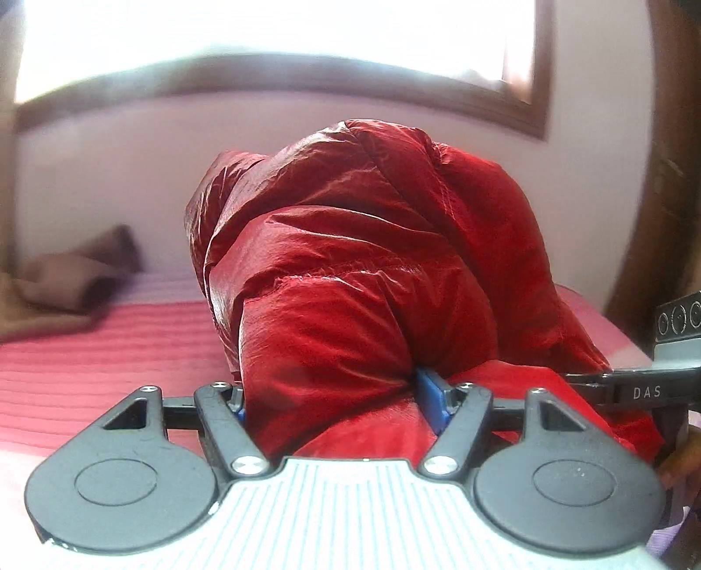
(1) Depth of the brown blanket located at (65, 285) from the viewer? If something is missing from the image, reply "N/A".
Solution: Approx. 37.5 centimeters
